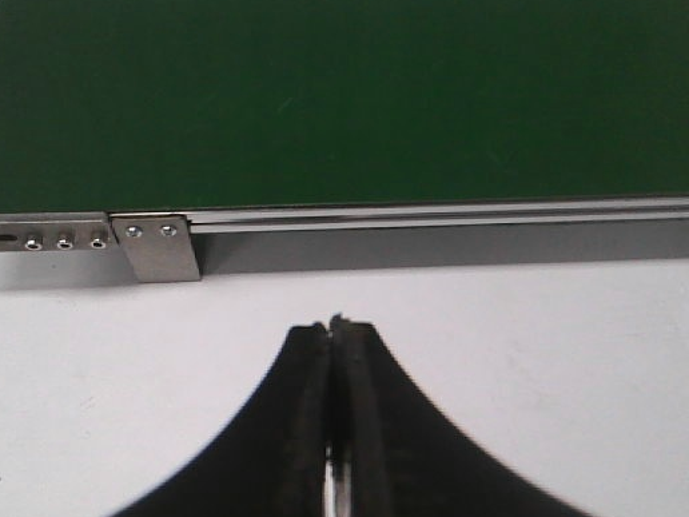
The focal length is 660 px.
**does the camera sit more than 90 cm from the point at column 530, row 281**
No

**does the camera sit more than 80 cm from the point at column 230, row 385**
No

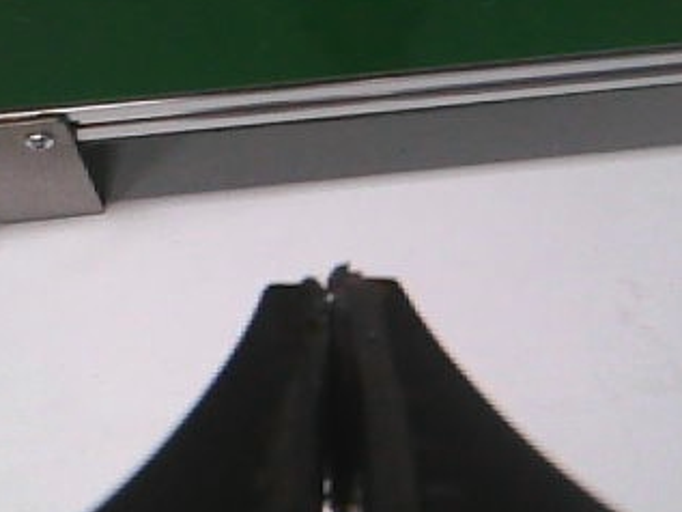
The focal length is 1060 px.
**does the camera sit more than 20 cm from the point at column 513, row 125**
Yes

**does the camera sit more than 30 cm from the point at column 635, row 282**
Yes

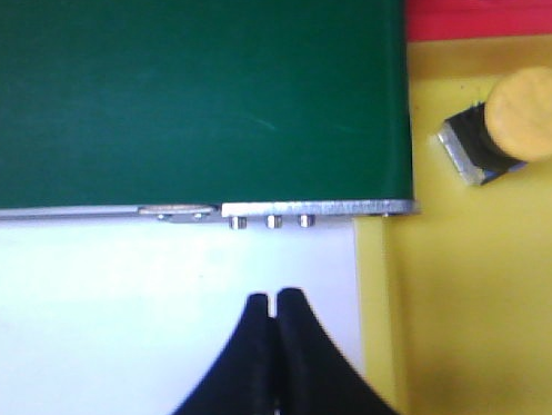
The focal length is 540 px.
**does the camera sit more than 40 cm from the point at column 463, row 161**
No

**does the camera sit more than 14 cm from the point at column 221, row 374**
No

